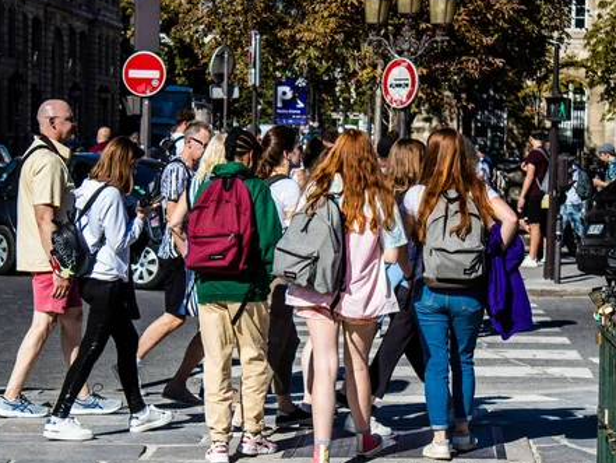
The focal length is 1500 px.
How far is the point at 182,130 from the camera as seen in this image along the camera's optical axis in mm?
14903

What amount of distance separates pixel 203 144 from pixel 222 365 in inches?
111

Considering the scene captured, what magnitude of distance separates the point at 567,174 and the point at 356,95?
17691mm

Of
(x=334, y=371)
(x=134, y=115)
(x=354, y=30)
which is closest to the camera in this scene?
(x=334, y=371)

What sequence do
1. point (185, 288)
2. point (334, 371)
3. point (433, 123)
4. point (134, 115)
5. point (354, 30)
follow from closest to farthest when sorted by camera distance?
point (334, 371) → point (185, 288) → point (134, 115) → point (354, 30) → point (433, 123)

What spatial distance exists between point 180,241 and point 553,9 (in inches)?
1074

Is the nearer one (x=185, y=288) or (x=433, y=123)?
(x=185, y=288)

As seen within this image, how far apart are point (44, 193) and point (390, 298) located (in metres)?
2.38

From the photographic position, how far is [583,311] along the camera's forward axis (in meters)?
17.4

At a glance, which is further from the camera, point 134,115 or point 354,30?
point 354,30

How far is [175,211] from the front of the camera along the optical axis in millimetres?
9676

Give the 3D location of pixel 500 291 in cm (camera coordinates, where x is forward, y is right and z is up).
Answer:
(815, 104, -33)

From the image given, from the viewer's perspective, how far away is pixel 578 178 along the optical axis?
22805 mm

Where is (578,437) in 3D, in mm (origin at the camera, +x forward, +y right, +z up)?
(8629, 1556, -1179)

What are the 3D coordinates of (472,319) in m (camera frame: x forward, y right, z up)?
(7.96, 0.87, -0.47)

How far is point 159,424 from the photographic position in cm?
881

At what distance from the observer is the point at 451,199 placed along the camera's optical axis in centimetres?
792

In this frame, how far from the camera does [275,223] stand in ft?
26.1

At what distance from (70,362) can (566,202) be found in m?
14.8

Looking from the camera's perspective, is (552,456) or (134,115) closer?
(552,456)

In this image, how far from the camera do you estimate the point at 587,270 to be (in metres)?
19.1

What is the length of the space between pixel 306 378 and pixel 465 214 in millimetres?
1721

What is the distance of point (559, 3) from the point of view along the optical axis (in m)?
35.8
